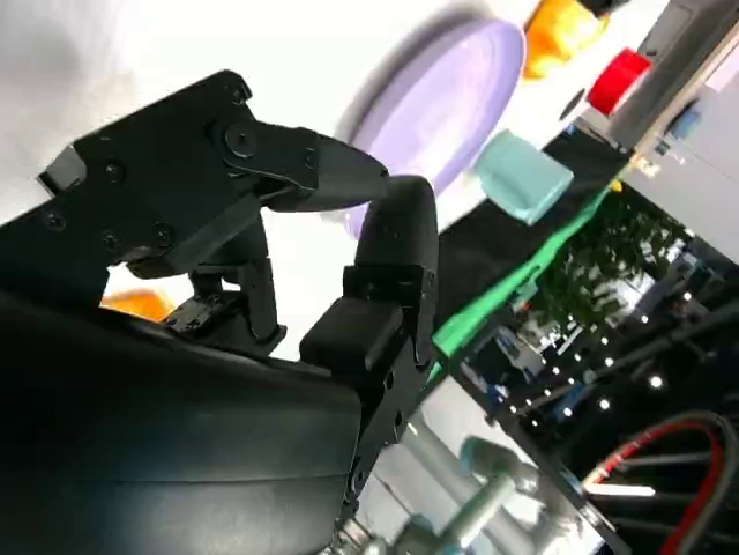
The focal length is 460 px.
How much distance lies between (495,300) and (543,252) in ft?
0.565

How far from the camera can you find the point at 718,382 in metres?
4.376

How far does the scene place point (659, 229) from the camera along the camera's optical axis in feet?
12.498

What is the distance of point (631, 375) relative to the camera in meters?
4.769

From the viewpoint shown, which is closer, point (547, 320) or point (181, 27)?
point (181, 27)

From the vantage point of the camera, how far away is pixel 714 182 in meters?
2.139

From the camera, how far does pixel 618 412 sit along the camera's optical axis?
488.6 centimetres

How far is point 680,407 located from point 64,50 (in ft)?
18.713

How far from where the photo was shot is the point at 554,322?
14.449 feet

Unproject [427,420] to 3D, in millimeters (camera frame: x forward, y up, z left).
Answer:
(1801, -552, -230)

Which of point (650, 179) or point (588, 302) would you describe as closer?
point (650, 179)

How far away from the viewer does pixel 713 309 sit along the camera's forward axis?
4.321 metres

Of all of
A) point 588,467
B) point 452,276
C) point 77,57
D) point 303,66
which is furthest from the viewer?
point 588,467

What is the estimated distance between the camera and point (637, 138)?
1.855 m

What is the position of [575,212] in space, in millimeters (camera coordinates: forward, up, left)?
(1049, 162, -478)

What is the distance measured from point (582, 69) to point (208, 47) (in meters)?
0.577

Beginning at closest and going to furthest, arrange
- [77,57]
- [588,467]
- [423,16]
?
[77,57] < [423,16] < [588,467]

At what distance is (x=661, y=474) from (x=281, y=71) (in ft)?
19.085

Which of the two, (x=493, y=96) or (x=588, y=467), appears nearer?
(x=493, y=96)

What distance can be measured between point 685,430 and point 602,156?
4.668 m

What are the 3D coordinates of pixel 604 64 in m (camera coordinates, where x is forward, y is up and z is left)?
(0.659, 0.320, -0.345)

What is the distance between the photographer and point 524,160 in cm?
51.9

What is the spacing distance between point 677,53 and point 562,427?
442.8 cm
